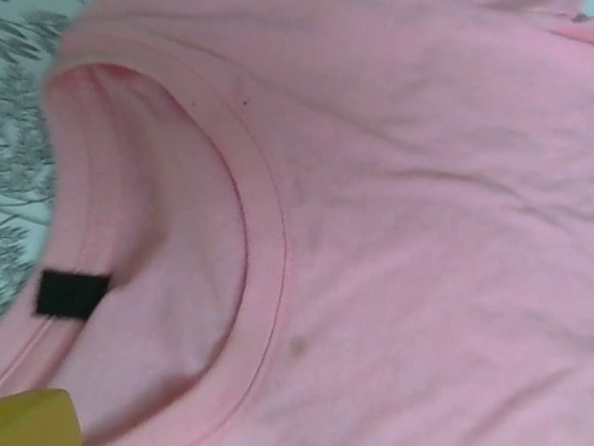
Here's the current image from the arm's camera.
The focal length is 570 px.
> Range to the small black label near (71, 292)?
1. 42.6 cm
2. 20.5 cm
2. 20.5 cm
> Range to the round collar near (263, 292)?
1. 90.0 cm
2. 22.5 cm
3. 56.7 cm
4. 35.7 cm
2. 22.5 cm
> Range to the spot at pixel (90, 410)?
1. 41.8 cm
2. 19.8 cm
2. 19.8 cm
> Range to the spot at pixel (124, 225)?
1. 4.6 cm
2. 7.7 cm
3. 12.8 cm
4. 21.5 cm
4. 21.5 cm
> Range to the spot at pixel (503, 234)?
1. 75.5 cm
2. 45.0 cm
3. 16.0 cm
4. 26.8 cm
4. 26.8 cm
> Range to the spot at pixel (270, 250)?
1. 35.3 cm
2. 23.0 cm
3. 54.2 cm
2. 23.0 cm
